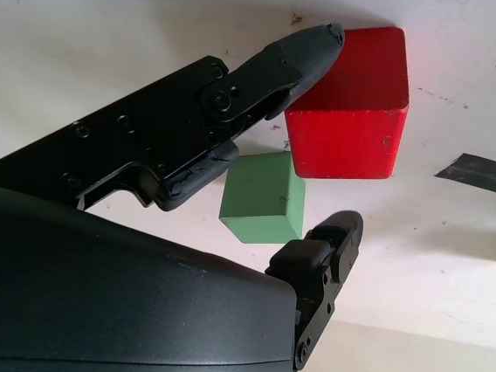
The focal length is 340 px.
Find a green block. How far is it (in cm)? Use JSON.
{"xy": [260, 195], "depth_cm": 21.9}
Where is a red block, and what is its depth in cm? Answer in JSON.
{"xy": [352, 108], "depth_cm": 12.7}
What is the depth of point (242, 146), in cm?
23.1
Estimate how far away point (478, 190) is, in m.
0.245
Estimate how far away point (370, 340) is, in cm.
77.7
